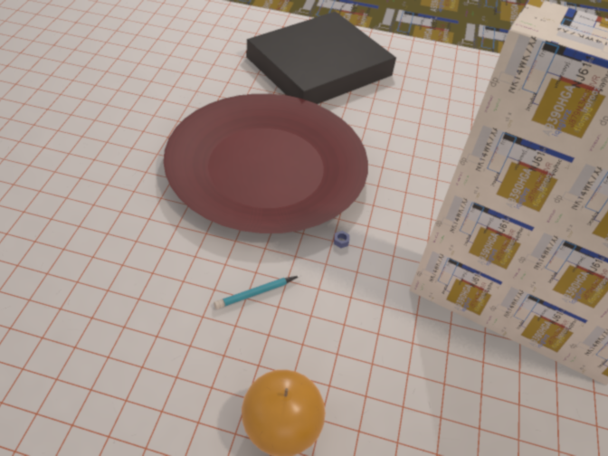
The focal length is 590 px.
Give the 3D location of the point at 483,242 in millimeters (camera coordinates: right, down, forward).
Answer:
(155, 13, 523)

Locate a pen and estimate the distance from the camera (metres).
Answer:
(253, 291), 0.588 metres

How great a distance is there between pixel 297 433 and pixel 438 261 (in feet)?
0.700

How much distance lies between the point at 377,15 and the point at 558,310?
2.244 m

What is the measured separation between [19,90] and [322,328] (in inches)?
20.66

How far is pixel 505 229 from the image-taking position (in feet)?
1.646

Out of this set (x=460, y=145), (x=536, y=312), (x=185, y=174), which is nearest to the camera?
(x=536, y=312)

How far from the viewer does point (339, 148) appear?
2.402 feet

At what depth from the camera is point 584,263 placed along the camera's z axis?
0.485 meters

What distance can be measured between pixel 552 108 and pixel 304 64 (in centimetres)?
45.3

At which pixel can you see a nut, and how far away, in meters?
[342, 236], 0.651 meters

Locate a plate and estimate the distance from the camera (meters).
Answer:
(265,163), 0.716 meters

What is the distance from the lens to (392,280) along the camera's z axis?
62.3cm

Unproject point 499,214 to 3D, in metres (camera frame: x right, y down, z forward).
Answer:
(0.160, -0.011, 0.495)

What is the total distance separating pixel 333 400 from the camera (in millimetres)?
529

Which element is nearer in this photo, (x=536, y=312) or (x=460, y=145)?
(x=536, y=312)

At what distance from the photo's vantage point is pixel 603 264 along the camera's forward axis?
1.565 ft

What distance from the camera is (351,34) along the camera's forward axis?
2.849 feet

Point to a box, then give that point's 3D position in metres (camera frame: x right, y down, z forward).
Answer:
(319,58), at (0.022, -0.234, 0.823)

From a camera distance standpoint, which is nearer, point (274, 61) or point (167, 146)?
point (167, 146)

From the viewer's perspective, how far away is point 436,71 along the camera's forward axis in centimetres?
88.0
